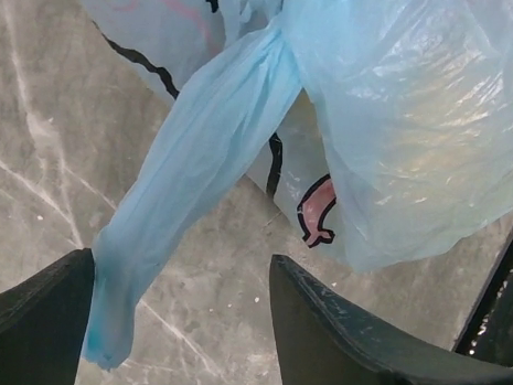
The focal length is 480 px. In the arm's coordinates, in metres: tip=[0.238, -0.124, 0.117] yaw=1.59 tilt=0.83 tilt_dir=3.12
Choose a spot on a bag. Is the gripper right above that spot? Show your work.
Bag: at (463, 47)
Spot straight below the gripper: (182, 227)
Gap right in the picture ≈ 0.086 m
Gap up in the picture ≈ 0.067 m
Picture right, in the arm's axes = (cos(yaw), sin(yaw)) = (cos(1.59), sin(1.59)) = (-0.019, 1.000)
Picture up, in the arm's axes = (-sin(yaw), cos(yaw)) = (-1.000, -0.019)
Move = gap right × picture right + gap up × picture up = 0.086 × (-0.019, 1.000) + 0.067 × (-1.000, -0.019) = (-0.069, 0.085) m
Target = tip + move = (0.238, -0.124) + (-0.069, 0.085) = (0.169, -0.039) m
Length of the move = √((-0.069)² + 0.085²) = 0.109 m
Lined up (within 0.02 m)? 0.109 ≥ 0.02, so no
